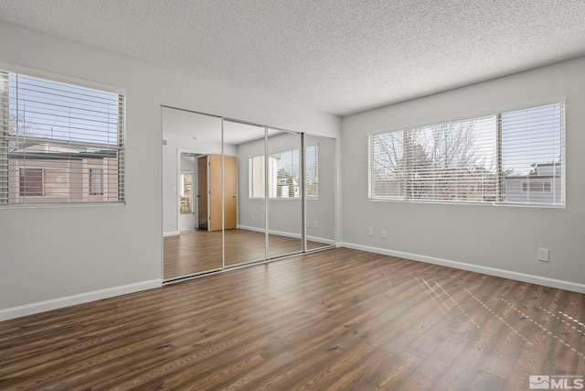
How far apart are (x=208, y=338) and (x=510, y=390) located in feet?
6.40

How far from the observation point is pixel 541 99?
3.39m

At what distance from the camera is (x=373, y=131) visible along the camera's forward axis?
5191 millimetres

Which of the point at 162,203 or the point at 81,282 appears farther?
the point at 162,203

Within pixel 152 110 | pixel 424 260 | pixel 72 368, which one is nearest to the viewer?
pixel 72 368

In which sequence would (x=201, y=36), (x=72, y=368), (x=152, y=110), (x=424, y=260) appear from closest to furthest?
(x=72, y=368), (x=201, y=36), (x=152, y=110), (x=424, y=260)

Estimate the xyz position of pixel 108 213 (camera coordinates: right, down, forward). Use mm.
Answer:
(-1957, 194, 3055)

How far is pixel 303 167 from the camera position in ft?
16.9

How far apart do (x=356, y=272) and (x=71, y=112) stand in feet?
12.4

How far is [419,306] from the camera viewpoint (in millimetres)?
2793

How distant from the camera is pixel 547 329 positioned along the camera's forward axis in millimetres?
2326

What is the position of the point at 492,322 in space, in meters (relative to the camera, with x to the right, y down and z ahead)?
(1.70, 1.08, 2.44)

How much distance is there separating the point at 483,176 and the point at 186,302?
403 centimetres

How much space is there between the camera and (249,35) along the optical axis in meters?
2.76

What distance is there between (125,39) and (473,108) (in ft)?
14.1

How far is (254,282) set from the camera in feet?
11.6

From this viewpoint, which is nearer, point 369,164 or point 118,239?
point 118,239

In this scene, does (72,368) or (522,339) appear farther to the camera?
(522,339)

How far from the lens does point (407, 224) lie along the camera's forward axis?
4730 millimetres

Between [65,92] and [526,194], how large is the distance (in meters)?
5.26

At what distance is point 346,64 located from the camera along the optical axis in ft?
11.1

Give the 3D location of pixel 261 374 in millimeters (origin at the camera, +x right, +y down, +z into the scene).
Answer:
(-187, 1096, 1759)

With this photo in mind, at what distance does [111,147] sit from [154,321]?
6.09 feet
